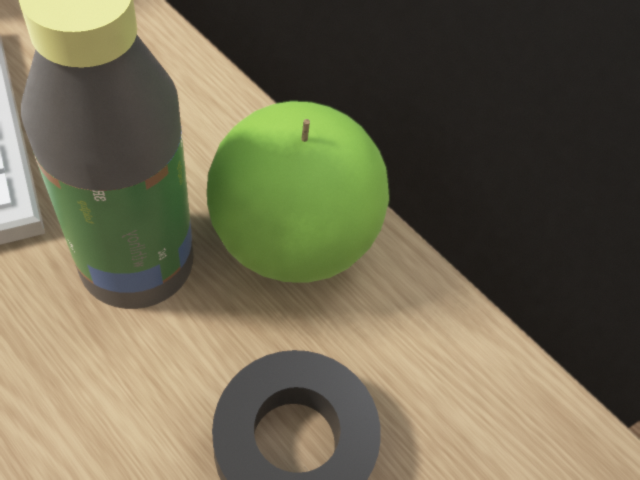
depth at pixel (234, 16): 1.083 metres
range to pixel (340, 370): 0.286 metres
straight-line distance the bottle at (109, 149) to pixel (340, 370): 0.122 metres
